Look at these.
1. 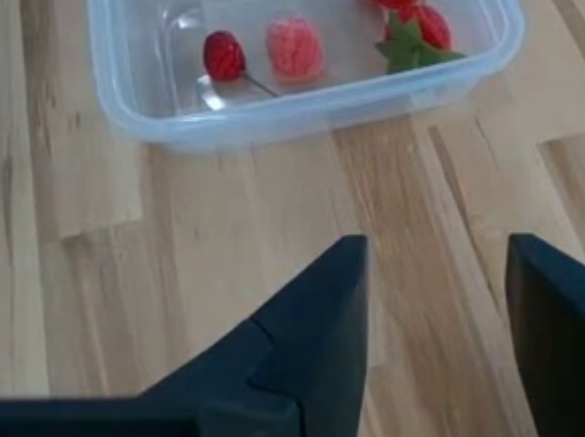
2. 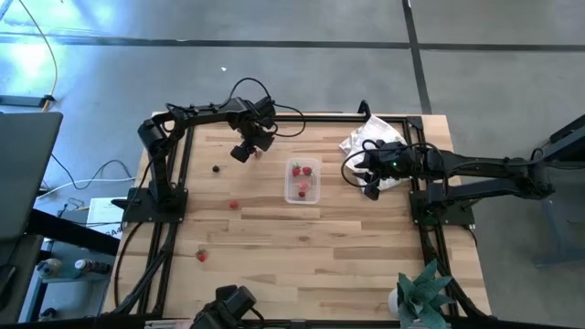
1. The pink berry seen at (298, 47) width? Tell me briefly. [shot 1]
Maybe 1.0 inches.
